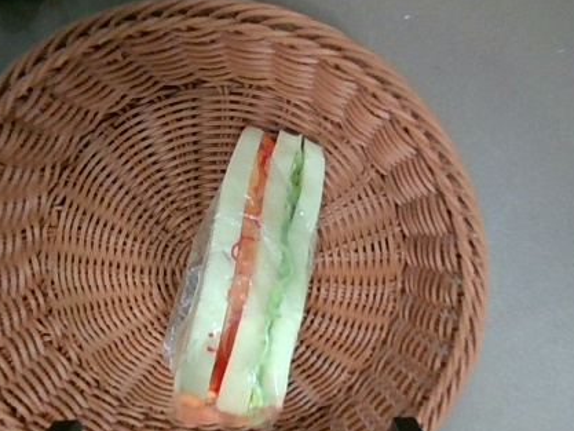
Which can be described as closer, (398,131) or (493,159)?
(398,131)

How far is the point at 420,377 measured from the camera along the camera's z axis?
11.76 inches

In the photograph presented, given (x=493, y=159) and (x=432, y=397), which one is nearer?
(x=432, y=397)

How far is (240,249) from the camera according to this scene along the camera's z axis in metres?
0.25

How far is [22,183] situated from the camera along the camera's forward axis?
301 millimetres

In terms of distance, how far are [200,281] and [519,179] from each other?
200mm

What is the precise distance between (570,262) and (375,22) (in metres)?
0.19

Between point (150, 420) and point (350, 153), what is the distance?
0.21m

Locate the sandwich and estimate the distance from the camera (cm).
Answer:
[251,277], 24.5 cm

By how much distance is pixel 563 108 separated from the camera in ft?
1.01

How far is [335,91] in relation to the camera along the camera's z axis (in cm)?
28.1

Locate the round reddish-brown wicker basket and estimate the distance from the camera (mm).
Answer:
(48,193), 319 mm

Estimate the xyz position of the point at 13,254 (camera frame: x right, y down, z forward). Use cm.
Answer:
(-15.6, 2.2, 31.2)

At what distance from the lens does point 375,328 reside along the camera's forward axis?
1.072 feet

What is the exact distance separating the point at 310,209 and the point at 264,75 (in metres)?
0.08

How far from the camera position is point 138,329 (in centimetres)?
32.8

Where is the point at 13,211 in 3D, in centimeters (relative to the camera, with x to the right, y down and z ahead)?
(-15.3, -0.2, 30.5)

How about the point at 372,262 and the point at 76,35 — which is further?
the point at 372,262

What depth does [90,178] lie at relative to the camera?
31.5 cm
